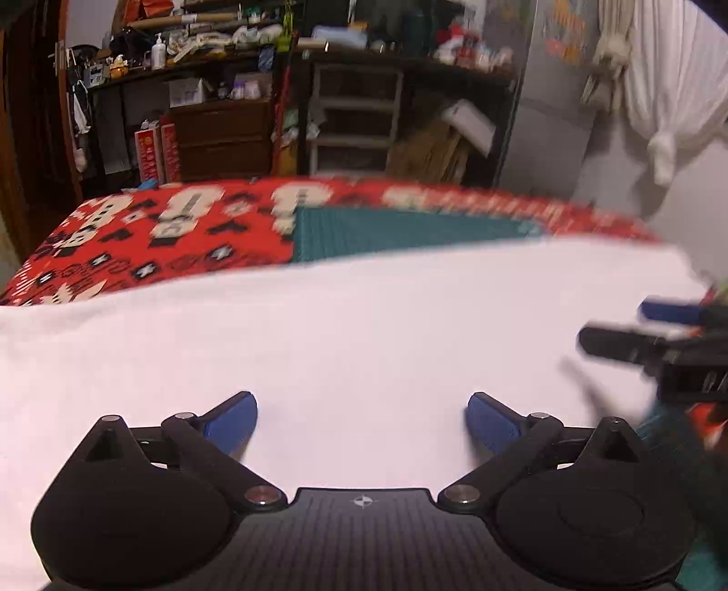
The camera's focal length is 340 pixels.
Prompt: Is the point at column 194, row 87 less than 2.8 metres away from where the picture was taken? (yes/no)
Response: Yes

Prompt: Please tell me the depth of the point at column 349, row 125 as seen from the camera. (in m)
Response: Approximately 1.610 metres

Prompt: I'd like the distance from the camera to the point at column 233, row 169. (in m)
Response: Approximately 1.495 metres

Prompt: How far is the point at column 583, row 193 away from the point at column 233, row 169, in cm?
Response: Approximately 193.2 centimetres

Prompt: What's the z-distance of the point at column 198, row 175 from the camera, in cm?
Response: Approximately 149.6 centimetres

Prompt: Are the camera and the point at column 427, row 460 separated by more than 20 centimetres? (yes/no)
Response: No

